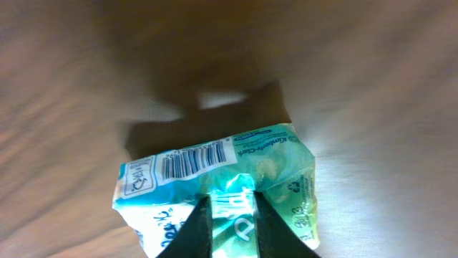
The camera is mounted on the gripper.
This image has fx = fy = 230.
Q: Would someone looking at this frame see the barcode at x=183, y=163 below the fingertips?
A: no
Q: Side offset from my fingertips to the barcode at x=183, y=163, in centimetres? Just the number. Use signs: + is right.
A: -1.7
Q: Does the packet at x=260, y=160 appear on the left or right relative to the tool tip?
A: right
